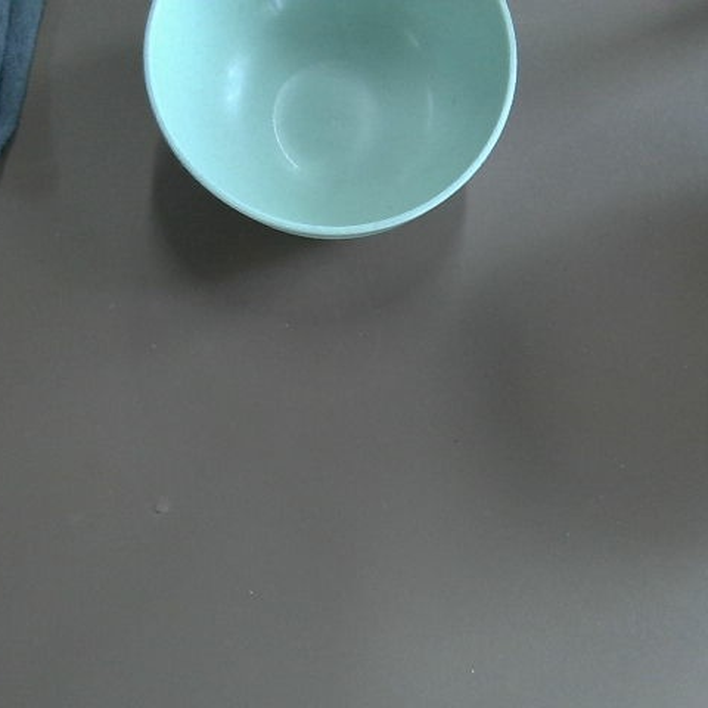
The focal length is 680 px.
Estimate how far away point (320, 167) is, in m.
0.29
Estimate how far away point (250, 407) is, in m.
0.29
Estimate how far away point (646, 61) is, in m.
0.31
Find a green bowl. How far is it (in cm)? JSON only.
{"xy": [332, 118], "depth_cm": 29.4}
